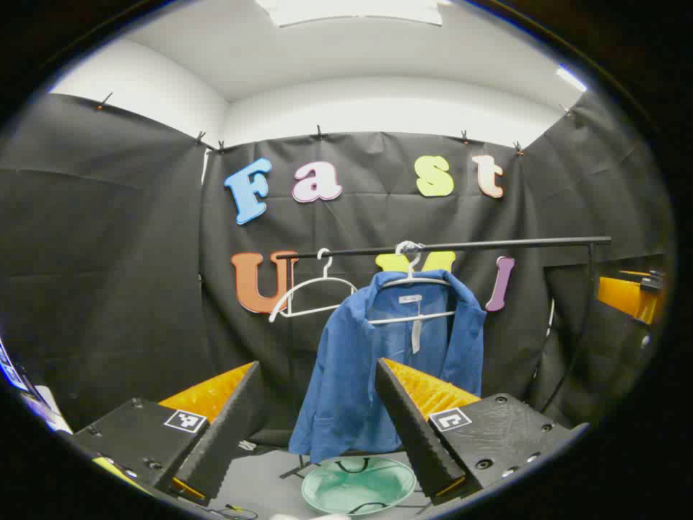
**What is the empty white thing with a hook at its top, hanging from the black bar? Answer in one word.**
Hanger

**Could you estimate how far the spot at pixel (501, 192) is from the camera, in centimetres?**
Around 86.9 centimeters.

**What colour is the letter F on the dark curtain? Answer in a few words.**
Bright blue

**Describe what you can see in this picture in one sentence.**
Between two black and orange gripper fingers, a blue jacket hangs on a white hanger from a black rail beside an empty hanger, with a green basket below and colourful letters on a black curtain behind.

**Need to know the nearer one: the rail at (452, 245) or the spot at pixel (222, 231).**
Pretty sure it's the rail at (452, 245).

